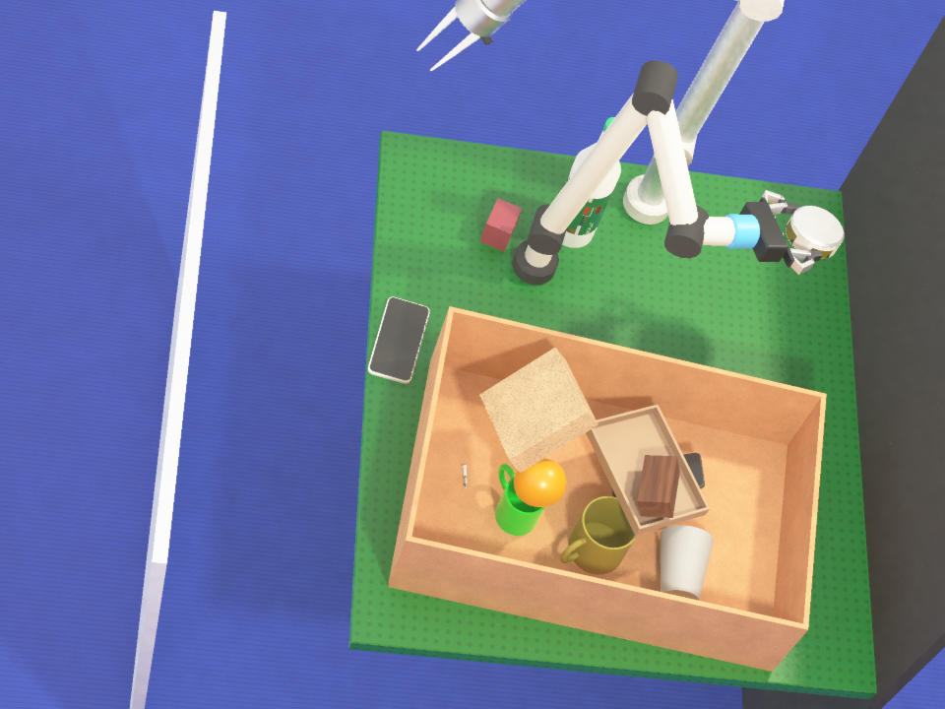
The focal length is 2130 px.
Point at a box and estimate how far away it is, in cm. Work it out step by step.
Location: (537, 410)
Endpoints: (497, 435), (577, 385)
Apparent span = sqrt((577 - 497)**2 + (435 - 385)**2) = 94 px
Real span ~ 14.1 cm
Distance = focal length * real span / apparent span = 2130 * 14.1 / 94 = 319.5 cm
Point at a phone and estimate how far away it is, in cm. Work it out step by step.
Location: (399, 340)
Endpoints: (378, 334), (420, 346)
Apparent span = sqrt((420 - 378)**2 + (346 - 334)**2) = 44 px
Real span ~ 6.9 cm
Distance = focal length * real span / apparent span = 2130 * 6.9 / 44 = 334.0 cm
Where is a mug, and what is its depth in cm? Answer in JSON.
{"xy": [599, 537], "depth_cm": 328.0}
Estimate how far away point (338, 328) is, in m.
4.162
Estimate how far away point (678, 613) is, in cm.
310.7
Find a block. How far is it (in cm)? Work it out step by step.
Location: (659, 486)
Endpoints: (654, 516), (663, 456)
Apparent span = sqrt((663 - 654)**2 + (516 - 456)**2) = 61 px
Real span ~ 9.3 cm
Distance = focal length * real span / apparent span = 2130 * 9.3 / 61 = 324.7 cm
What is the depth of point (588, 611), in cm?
314.6
